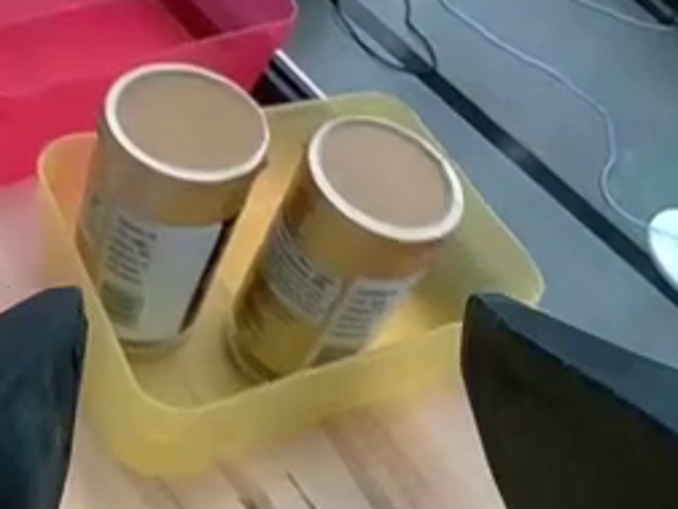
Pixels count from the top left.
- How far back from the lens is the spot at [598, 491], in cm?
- 8.2 centimetres
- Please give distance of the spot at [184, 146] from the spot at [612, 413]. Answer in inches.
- 9.1 inches
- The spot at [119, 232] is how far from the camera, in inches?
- 11.7 inches
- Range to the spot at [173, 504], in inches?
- 13.1 inches
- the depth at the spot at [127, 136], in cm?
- 28.7 centimetres
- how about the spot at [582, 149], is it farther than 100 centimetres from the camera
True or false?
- true
